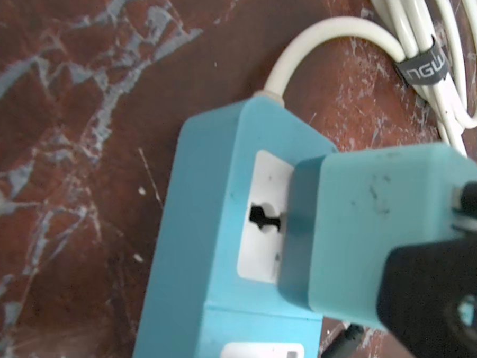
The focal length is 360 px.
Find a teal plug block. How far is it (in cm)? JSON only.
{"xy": [207, 309], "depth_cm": 8.8}
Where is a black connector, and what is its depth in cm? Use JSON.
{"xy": [349, 340], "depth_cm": 13.2}
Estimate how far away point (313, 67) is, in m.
0.163
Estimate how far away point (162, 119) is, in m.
0.112
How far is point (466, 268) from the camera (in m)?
0.067
